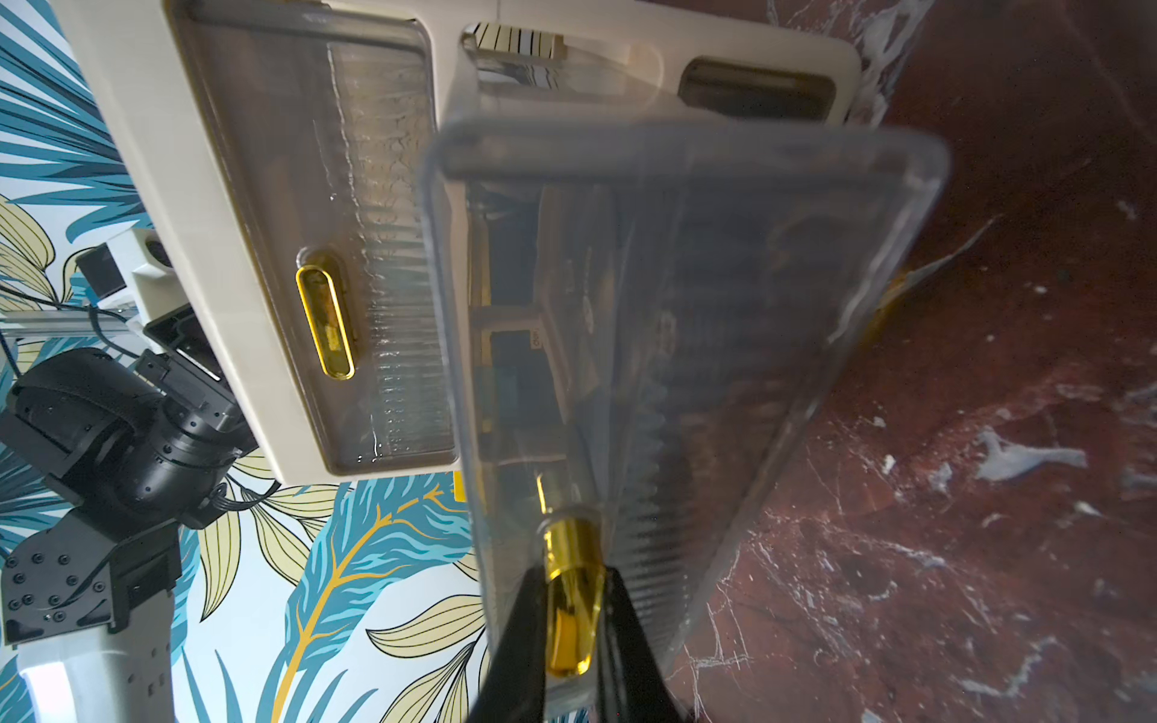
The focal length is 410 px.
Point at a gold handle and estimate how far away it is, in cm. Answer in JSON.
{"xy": [319, 279], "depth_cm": 15.2}
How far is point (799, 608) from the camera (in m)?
0.204
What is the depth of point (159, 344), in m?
0.236
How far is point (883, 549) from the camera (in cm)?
16.1
